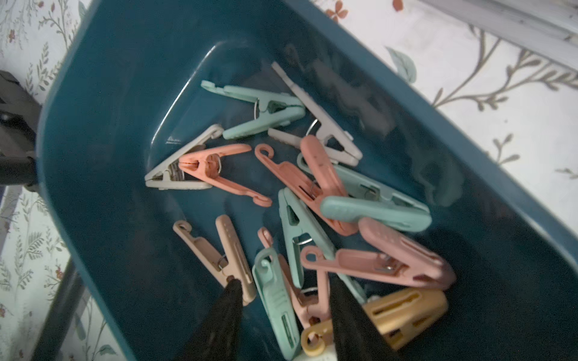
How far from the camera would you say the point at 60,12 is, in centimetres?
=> about 21.8 cm
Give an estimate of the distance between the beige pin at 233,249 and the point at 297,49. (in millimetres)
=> about 121 mm
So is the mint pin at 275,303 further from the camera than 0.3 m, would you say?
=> no
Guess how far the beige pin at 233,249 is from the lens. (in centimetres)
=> about 14.0 cm
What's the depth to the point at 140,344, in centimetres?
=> about 10.4 cm
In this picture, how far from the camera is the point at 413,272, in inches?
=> about 4.0 in
